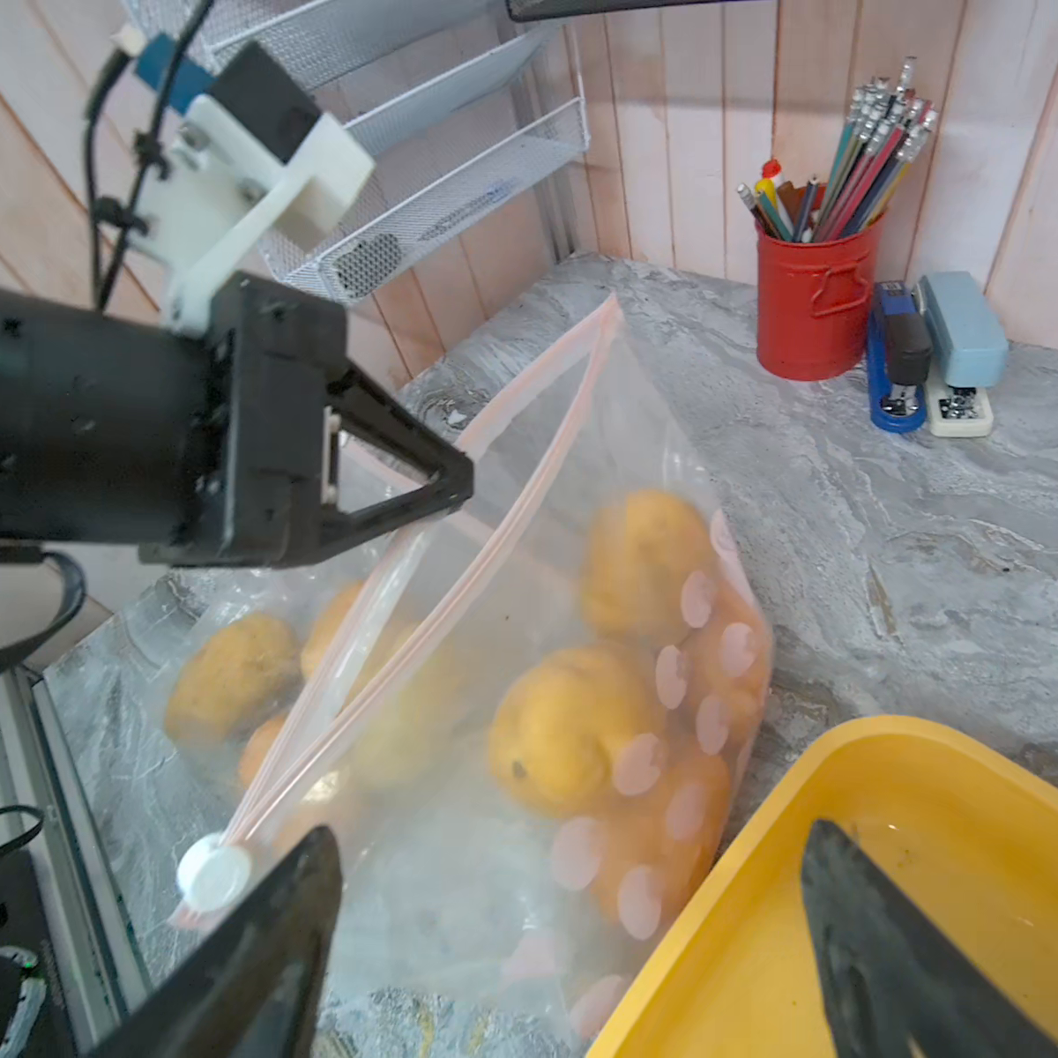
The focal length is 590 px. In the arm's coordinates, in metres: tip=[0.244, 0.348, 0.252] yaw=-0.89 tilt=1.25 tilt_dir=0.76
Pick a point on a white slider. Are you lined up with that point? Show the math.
White slider: at (212, 875)
Going straight down, the gripper lands at: (699, 1039)
Error right in the picture ≈ -0.105 m
Error up in the picture ≈ 0.015 m
Picture right, in the arm's axes = (cos(yaw), sin(yaw)) = (cos(-0.89), sin(-0.89)) = (0.629, -0.777)
Picture up, in the arm's axes = (-sin(yaw), cos(yaw)) = (0.777, 0.629)
Move = error right × picture right + error up × picture up = -0.105 × (0.629, -0.777) + 0.015 × (0.777, 0.629) = (-0.054, 0.091) m
Target = tip + move = (0.244, 0.348) + (-0.054, 0.091) = (0.190, 0.439) m
Length of the move = √((-0.054)² + 0.091²) = 0.106 m
Lined up (within 0.02 m)? 0.106 ≥ 0.02, so no
